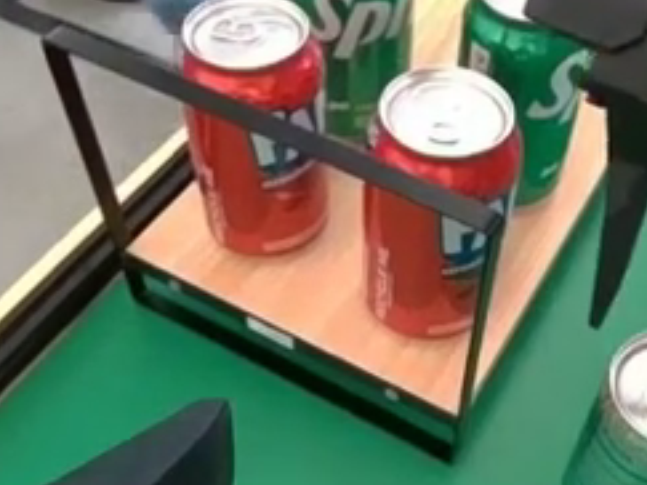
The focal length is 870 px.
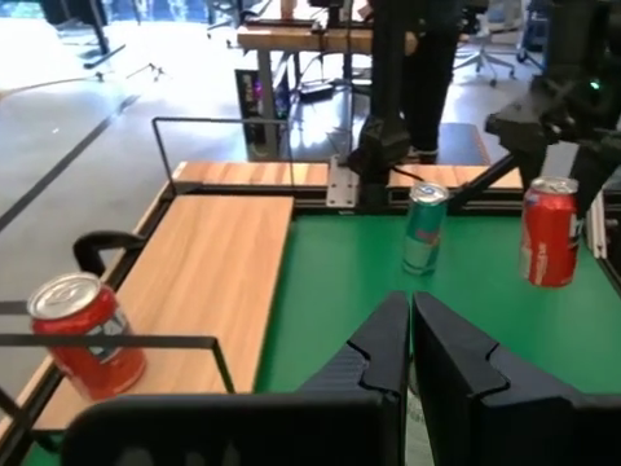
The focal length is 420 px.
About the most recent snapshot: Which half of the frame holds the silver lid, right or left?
Left.
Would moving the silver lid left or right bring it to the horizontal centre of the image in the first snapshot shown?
Left.
